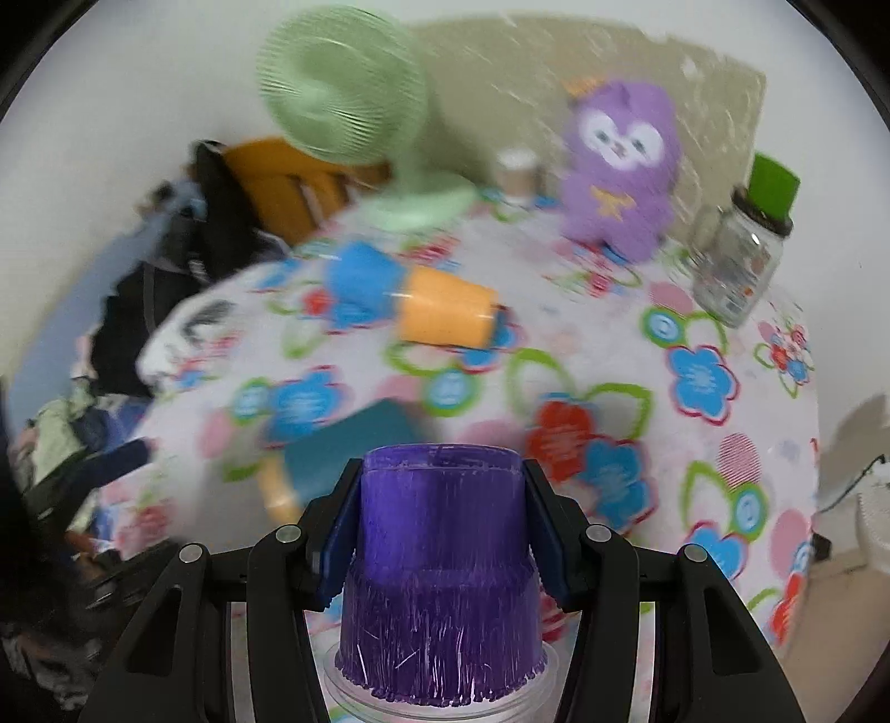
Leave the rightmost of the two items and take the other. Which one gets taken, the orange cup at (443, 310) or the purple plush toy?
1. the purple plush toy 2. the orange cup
2. the orange cup
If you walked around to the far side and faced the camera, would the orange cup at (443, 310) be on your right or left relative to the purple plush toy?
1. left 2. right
2. right
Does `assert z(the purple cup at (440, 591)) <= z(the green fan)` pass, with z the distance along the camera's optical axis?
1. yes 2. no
1. yes
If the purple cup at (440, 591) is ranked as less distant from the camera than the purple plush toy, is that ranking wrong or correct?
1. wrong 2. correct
2. correct
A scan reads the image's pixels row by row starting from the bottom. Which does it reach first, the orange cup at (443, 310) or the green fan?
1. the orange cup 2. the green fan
1. the orange cup
